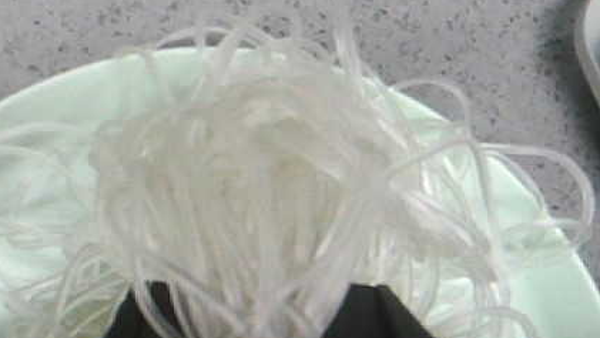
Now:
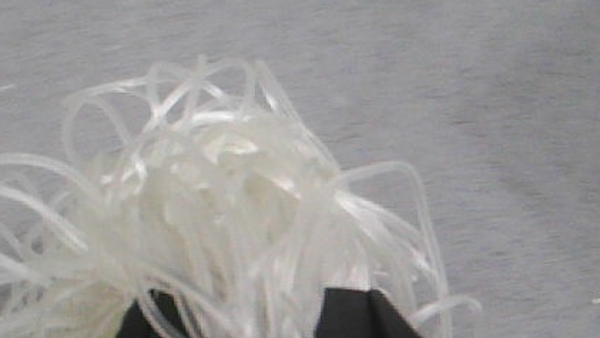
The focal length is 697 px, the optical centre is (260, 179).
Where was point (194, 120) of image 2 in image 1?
moved
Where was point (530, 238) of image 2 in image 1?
out of view
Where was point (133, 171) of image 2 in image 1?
moved
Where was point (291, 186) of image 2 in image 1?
moved
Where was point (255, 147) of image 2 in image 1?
moved
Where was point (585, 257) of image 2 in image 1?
out of view
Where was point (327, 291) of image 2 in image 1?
moved
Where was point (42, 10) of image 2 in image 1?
out of view
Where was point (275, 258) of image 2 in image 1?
moved
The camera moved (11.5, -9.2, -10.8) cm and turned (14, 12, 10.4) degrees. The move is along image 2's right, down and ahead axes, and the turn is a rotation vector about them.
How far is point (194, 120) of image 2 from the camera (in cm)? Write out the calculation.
Match in image 1: it moved, so can't triangulate
Estimated depth ≈ 15.0 cm
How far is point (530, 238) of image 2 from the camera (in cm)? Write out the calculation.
Match in image 1: out of view, so can't triangulate
Estimated depth ≈ 44.8 cm
